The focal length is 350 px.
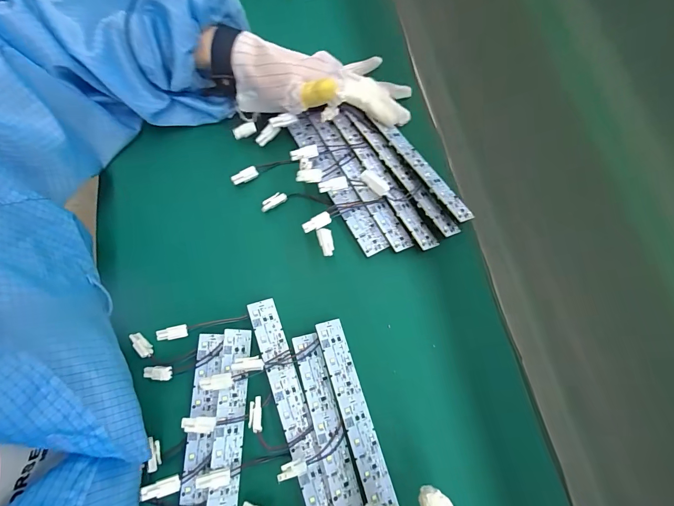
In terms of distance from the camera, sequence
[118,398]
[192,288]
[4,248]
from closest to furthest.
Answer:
[4,248] < [118,398] < [192,288]

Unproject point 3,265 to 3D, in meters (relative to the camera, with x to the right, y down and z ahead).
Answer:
(-0.202, 0.007, 0.205)

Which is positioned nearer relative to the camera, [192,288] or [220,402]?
[220,402]

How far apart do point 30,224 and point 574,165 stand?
570mm

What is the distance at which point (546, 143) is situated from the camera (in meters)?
0.455

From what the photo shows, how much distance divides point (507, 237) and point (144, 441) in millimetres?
489

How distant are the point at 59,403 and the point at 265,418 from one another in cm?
16.0

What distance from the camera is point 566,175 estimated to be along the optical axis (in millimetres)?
467

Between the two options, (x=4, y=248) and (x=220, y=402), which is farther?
(x=220, y=402)

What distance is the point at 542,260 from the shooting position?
498 millimetres

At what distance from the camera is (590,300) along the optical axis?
1.549 feet

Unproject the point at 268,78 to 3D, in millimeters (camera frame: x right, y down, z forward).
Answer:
(-62, -157, 313)

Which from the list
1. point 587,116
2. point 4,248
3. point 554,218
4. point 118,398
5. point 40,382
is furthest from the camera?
point 554,218

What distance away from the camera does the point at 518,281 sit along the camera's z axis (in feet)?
1.669

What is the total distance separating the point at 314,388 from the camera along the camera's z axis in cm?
29.0

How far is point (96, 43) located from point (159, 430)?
331 mm

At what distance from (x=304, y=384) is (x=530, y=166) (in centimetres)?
40.4

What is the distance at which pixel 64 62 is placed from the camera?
290mm

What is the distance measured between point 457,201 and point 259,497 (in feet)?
0.986

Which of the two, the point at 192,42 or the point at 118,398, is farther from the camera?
the point at 192,42

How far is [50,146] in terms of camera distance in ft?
0.888

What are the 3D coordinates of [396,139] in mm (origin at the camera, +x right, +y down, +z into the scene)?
(58, -112, 348)

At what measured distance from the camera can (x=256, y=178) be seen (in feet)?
1.165
